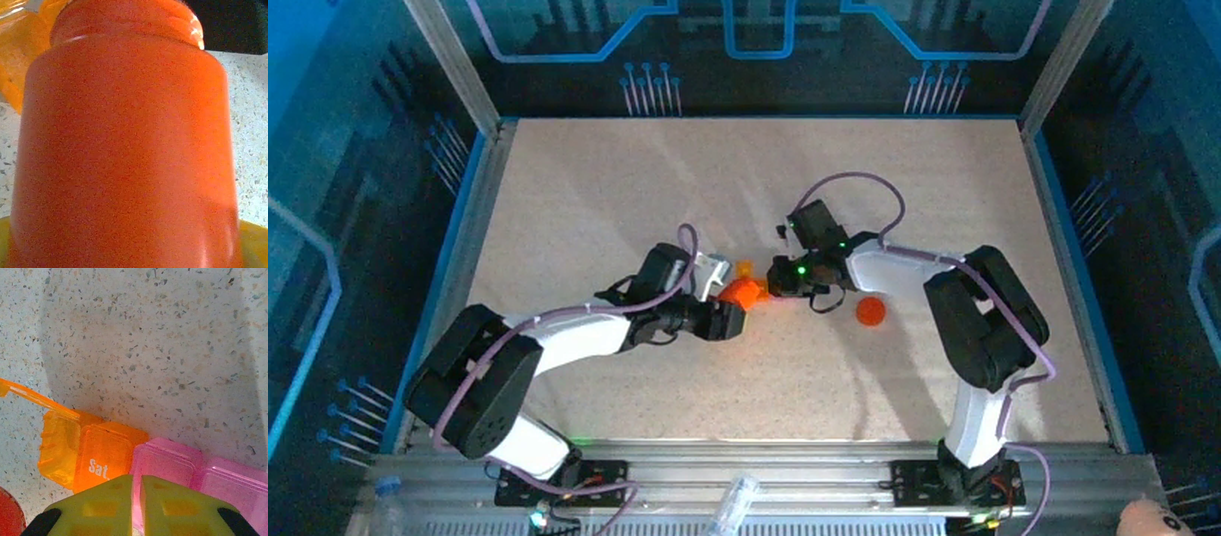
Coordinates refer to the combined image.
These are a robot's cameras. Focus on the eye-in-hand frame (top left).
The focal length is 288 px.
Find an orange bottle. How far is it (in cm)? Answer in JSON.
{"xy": [125, 152], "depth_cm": 5.0}
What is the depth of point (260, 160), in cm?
21.0
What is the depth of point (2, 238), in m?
0.068
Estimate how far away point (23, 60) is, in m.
0.117
